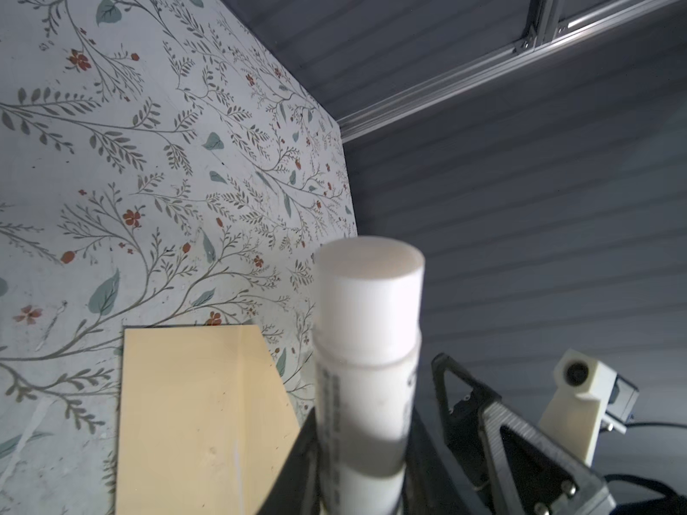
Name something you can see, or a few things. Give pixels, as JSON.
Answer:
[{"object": "white stick", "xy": [368, 339]}]

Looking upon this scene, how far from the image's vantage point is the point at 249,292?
1.098 ft

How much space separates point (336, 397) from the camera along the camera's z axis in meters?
0.063

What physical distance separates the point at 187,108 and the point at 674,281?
754 mm

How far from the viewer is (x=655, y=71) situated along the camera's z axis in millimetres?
482

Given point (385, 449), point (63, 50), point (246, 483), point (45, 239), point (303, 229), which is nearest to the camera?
point (385, 449)

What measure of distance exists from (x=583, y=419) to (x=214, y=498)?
30.0cm

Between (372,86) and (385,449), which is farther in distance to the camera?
(372,86)

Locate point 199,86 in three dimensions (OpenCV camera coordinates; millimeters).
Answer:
(-158, -177, 331)

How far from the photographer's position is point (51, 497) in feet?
0.561

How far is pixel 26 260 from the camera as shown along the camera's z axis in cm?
18.3

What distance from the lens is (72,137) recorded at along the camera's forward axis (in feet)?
0.707

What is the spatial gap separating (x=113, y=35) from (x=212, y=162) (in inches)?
4.59

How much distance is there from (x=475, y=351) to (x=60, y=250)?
62.4cm

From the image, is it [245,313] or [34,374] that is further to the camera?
[245,313]

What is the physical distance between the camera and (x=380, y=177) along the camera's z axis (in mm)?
706

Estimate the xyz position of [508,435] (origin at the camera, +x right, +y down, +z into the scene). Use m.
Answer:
(0.106, 0.107, 0.179)

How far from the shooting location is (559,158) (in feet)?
1.766
